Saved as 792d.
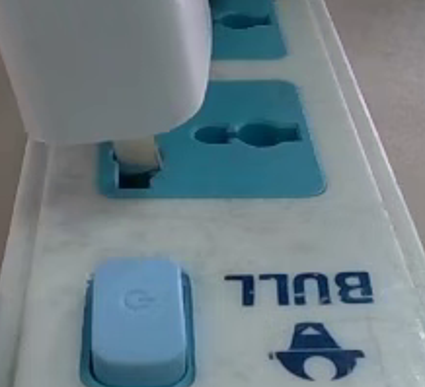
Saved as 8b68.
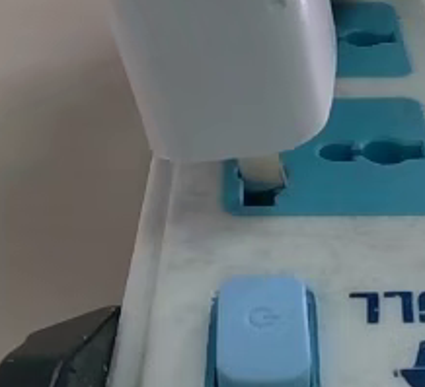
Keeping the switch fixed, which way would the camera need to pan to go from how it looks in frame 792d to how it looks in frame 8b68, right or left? left
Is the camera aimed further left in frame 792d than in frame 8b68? no
